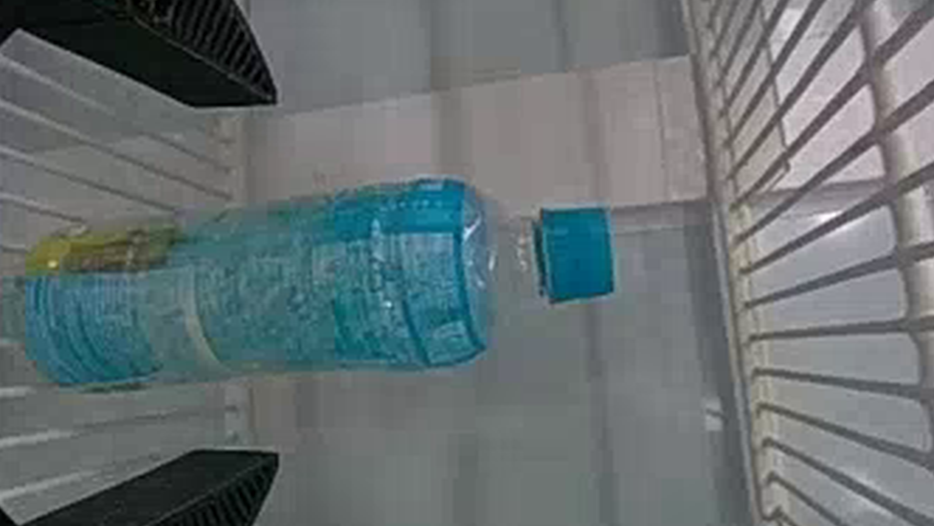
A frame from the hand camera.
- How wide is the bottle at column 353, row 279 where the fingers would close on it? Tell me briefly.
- 5.7 cm wide.
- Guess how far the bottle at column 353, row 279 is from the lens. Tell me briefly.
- 18.5 cm, roughly.
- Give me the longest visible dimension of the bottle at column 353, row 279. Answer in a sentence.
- It measures roughly 20.1 cm.
